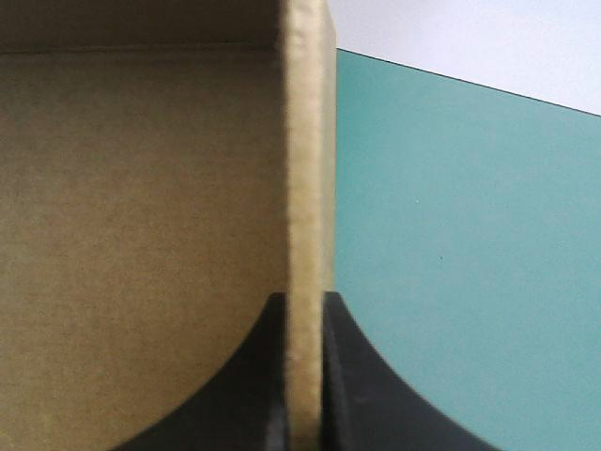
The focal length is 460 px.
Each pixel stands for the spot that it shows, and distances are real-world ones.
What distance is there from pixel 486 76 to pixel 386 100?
117mm

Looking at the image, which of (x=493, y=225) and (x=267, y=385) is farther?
(x=493, y=225)

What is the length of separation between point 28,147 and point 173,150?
52 mm

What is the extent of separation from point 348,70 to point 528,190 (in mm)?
239

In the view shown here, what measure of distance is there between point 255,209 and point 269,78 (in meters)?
0.04

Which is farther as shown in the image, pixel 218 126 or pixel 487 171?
pixel 487 171

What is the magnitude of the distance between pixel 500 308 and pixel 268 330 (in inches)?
15.26

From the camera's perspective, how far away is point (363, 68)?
55.4 centimetres

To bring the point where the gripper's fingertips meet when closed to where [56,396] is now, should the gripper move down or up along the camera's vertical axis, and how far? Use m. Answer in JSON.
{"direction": "down", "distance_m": 0.039}

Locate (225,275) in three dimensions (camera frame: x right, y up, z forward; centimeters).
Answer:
(-2.6, -2.6, 16.5)

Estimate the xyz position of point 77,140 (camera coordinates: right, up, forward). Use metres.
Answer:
(-0.078, 0.022, 0.163)

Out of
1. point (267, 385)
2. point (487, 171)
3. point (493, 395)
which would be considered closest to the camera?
point (267, 385)

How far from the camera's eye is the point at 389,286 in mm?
443

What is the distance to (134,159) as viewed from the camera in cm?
16.2

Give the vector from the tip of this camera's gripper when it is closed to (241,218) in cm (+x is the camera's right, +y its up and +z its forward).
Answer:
(-2.2, 2.7, 4.1)

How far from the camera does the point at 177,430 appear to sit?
0.206 ft

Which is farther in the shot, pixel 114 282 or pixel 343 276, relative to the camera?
pixel 343 276

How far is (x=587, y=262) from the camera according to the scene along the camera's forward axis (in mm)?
438

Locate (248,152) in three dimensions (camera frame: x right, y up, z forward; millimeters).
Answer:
(-18, 18, 161)

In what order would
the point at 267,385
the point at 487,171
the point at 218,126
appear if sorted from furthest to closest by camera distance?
the point at 487,171 > the point at 218,126 > the point at 267,385

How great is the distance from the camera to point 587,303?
1.389 ft

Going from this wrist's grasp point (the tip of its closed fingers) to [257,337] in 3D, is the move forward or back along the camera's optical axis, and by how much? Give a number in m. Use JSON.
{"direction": "back", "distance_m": 0.029}

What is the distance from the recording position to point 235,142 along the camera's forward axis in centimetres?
16.1

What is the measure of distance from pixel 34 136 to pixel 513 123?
47.4 centimetres

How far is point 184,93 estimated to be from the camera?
0.16m

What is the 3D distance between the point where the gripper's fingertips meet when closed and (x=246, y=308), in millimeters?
49

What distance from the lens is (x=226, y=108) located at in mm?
160
